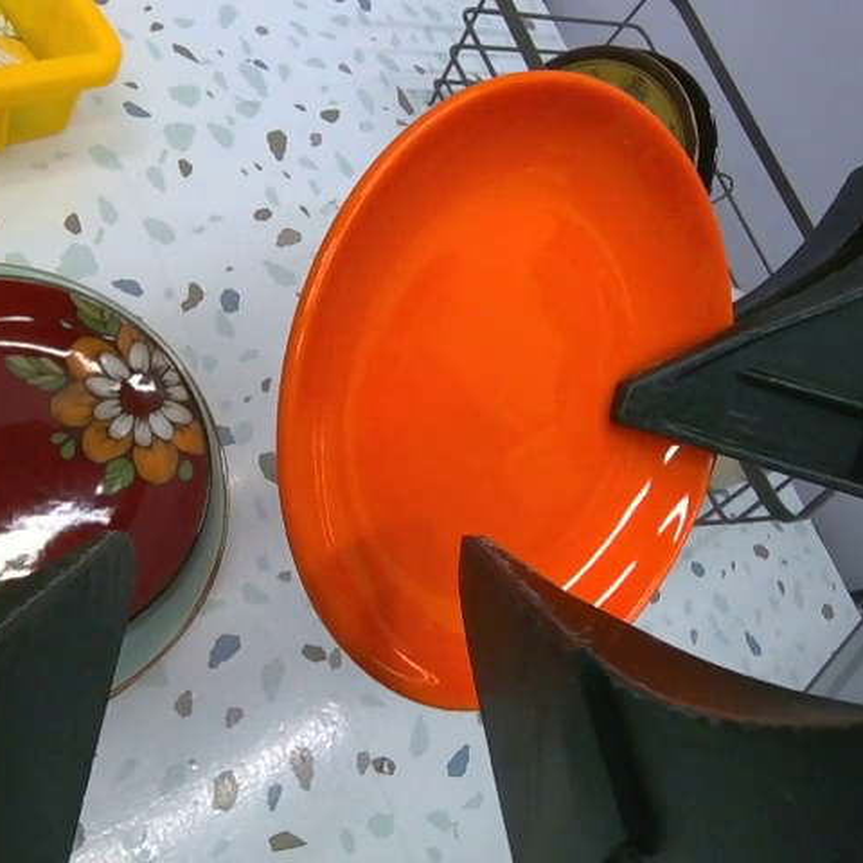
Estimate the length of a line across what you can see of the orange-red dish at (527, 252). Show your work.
True span ~ 14.3 cm
Opposite edges: (457, 707), (544, 73)
Span in pixels = sqrt((544 - 457)**2 + (707 - 73)**2) = 640 px
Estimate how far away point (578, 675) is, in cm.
8.0
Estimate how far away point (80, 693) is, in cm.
11.8
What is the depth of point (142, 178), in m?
0.39
